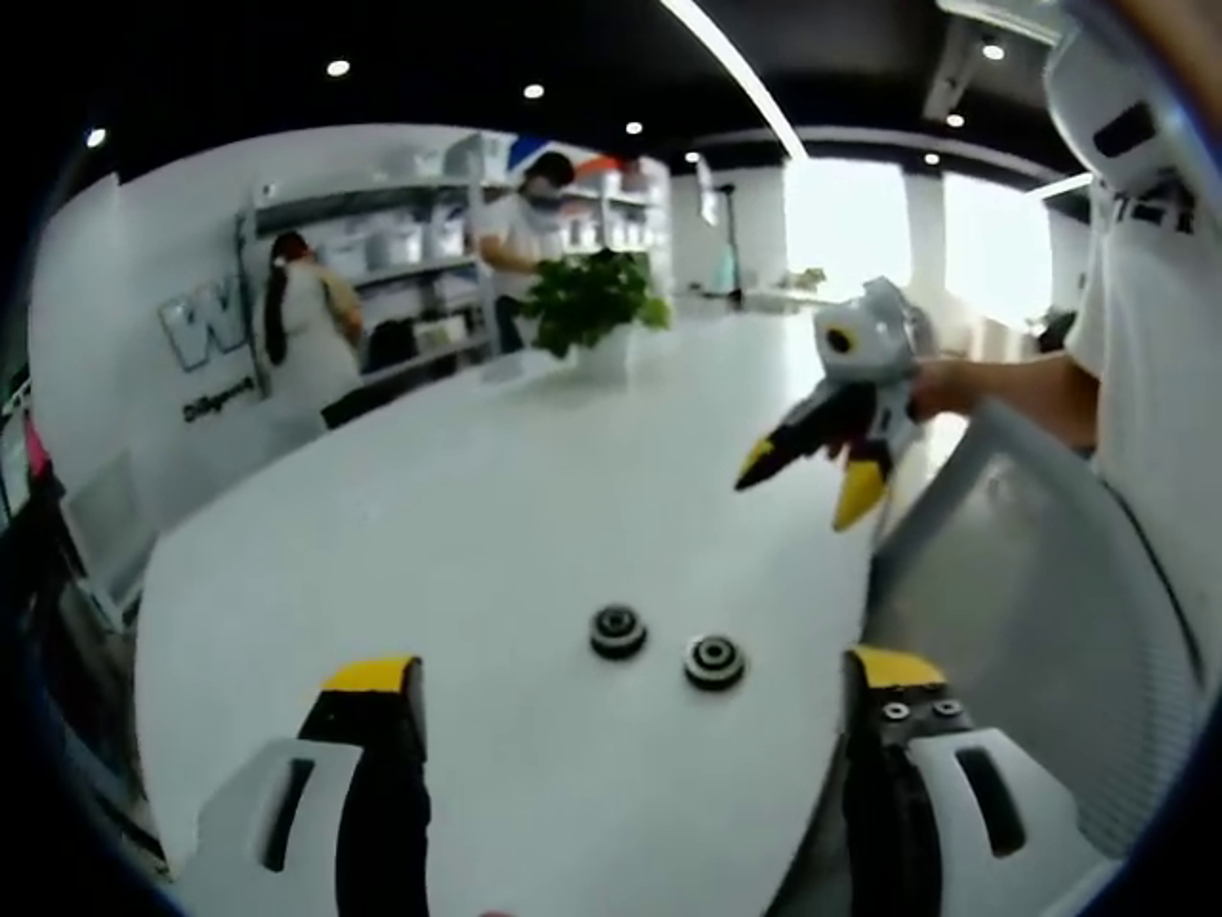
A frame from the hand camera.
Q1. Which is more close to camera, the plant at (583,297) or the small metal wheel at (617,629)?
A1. the small metal wheel

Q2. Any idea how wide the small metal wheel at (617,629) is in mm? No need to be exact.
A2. 41 millimetres

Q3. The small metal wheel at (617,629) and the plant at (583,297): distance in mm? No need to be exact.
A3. 734 millimetres

